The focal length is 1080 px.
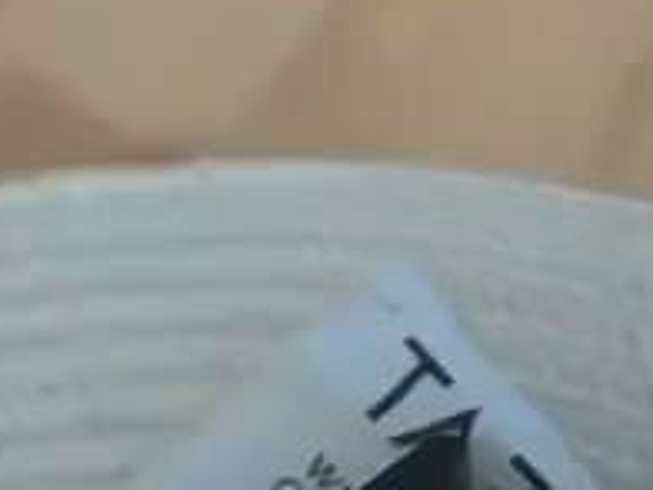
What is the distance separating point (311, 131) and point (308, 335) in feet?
0.086

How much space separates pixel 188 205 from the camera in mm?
132

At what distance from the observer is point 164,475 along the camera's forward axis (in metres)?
0.120

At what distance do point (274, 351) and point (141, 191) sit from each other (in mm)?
27

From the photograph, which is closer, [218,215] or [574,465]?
[574,465]

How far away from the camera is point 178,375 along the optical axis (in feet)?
0.406

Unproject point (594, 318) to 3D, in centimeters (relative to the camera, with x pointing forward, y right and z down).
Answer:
(11.2, 2.9, 0.8)

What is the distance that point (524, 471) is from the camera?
10.8 cm

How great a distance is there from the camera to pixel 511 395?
112mm

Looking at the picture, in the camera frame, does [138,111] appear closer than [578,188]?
No

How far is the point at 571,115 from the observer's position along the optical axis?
12.4 cm

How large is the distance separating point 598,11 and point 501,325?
0.042 meters

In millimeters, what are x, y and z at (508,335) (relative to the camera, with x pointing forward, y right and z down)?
(115, 20, 10)

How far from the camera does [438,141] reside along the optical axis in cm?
12.8

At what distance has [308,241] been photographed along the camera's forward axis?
12.6cm

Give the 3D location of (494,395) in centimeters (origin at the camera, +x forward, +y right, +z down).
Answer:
(11.2, 1.8, 1.6)

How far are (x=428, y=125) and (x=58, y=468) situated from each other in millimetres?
56

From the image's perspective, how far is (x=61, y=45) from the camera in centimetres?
14.8

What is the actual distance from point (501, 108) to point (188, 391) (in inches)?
1.88

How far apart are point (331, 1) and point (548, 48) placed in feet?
0.094
